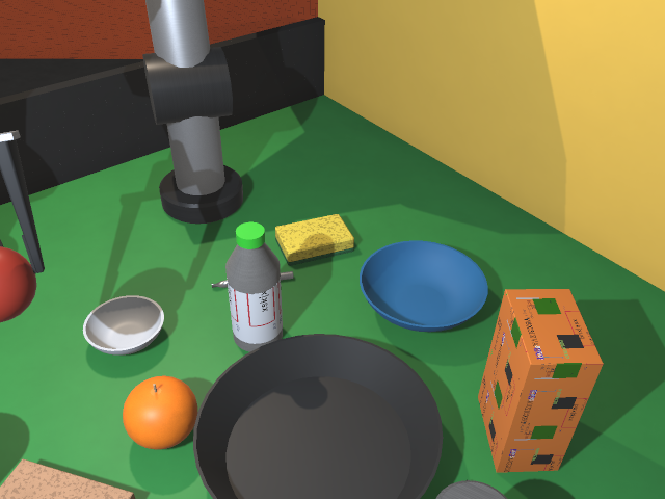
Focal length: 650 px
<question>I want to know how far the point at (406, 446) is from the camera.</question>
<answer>66.4 centimetres</answer>
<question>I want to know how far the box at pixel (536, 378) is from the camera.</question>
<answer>55.3 centimetres</answer>
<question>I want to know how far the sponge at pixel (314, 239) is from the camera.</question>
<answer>89.1 centimetres</answer>
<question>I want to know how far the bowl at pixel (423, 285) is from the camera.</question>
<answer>85.3 centimetres</answer>
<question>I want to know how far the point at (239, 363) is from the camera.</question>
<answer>69.5 centimetres</answer>
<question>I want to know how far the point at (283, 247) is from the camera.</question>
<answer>89.0 centimetres</answer>
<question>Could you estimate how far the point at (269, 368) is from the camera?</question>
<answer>71.6 centimetres</answer>
